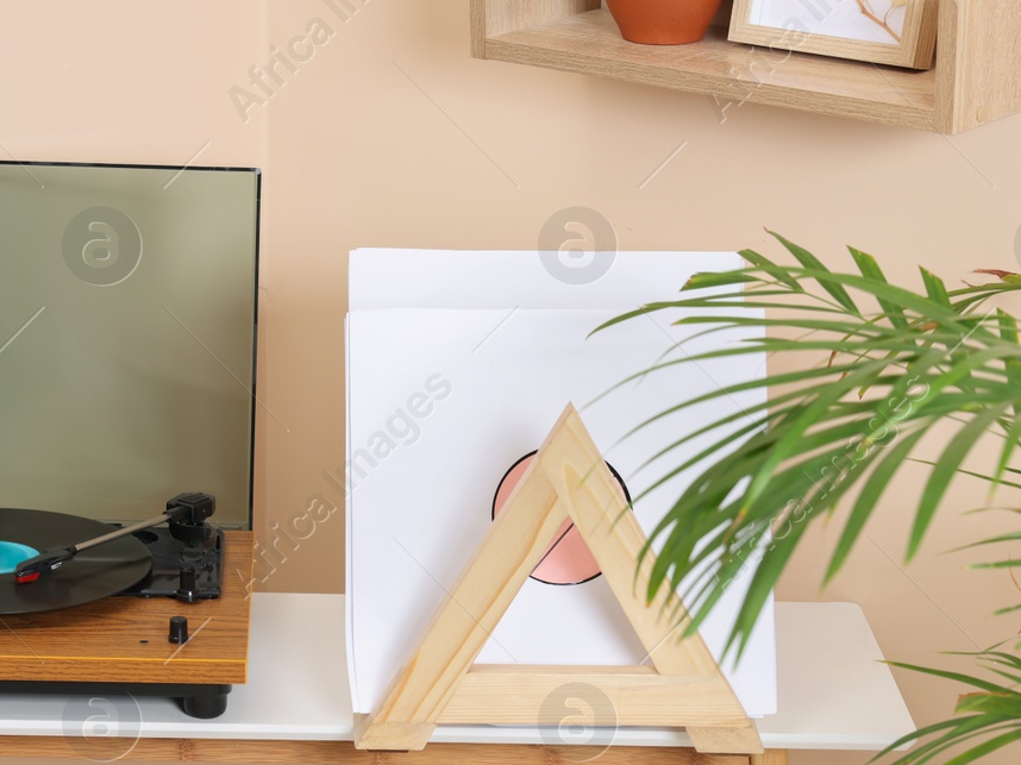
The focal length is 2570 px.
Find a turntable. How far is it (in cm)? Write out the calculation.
Location: (48, 437)
Endpoints: (10, 691), (89, 167)
Span in the image = √((89 − 10)² + (691 − 167)²) = 530 px
Physical span ≈ 52.7 cm
Depth = focal length × physical span / span in the image = 2570 × 52.7 / 530 = 255.5 cm
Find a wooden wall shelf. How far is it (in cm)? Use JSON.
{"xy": [587, 39], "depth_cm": 240.5}
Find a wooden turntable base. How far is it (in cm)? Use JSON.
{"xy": [41, 637], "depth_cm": 224.3}
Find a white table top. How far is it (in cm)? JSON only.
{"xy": [282, 688], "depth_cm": 229.2}
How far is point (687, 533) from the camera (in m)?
1.70
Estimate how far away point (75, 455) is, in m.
2.60
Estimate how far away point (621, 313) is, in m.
2.18
